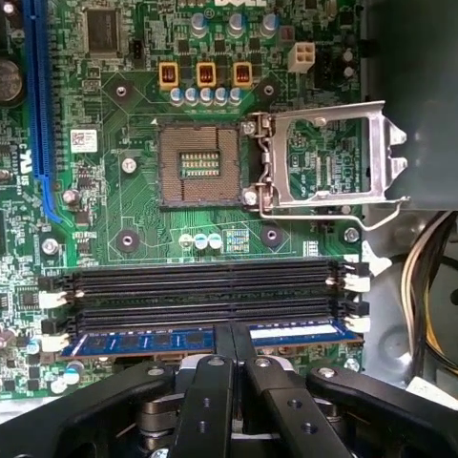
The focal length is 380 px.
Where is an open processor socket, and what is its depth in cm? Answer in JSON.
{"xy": [200, 165], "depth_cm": 19.4}
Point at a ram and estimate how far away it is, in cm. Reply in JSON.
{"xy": [156, 340], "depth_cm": 18.0}
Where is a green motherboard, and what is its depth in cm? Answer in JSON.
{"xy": [128, 219], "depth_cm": 19.4}
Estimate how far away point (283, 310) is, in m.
0.197
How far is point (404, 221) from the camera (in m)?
0.214
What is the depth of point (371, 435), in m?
0.098
